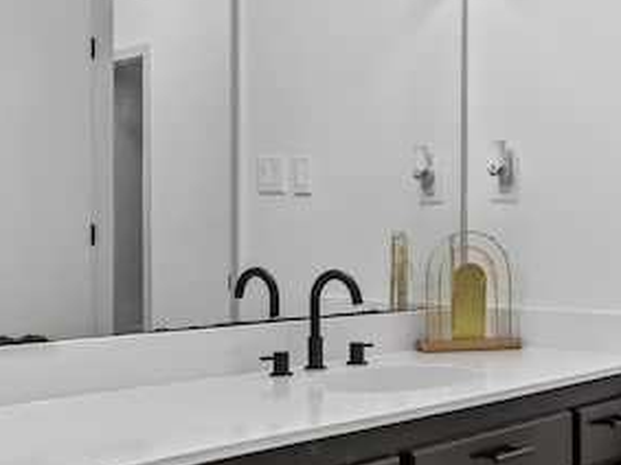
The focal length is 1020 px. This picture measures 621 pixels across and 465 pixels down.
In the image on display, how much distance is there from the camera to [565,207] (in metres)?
2.45

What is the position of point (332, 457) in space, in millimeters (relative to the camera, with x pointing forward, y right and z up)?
(1525, 33, -337)

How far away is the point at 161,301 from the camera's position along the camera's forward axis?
1.97m

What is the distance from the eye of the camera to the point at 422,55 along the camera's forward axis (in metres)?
2.58

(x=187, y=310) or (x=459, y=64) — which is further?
(x=459, y=64)

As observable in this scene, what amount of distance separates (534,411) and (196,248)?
0.74m

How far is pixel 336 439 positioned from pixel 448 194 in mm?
1211

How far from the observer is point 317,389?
6.27ft

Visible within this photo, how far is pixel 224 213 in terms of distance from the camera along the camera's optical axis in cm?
213

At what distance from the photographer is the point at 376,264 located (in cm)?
248

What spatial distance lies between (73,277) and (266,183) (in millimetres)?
547

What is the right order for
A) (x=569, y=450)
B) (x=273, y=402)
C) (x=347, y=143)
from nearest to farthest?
(x=273, y=402), (x=569, y=450), (x=347, y=143)

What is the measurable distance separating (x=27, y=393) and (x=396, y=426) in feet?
2.04

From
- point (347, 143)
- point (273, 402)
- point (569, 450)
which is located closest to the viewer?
point (273, 402)

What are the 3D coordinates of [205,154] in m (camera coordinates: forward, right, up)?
(2.12, -0.22, 0.16)

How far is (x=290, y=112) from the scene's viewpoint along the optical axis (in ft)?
7.51

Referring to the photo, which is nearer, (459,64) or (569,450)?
(569,450)

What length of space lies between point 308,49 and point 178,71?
0.40 m

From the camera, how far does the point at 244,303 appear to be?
84.5 inches

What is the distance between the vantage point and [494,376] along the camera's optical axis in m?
2.02

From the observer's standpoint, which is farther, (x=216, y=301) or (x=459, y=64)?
(x=459, y=64)

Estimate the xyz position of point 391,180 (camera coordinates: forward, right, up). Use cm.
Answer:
(253, 20, 13)

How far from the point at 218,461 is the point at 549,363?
42.2 inches
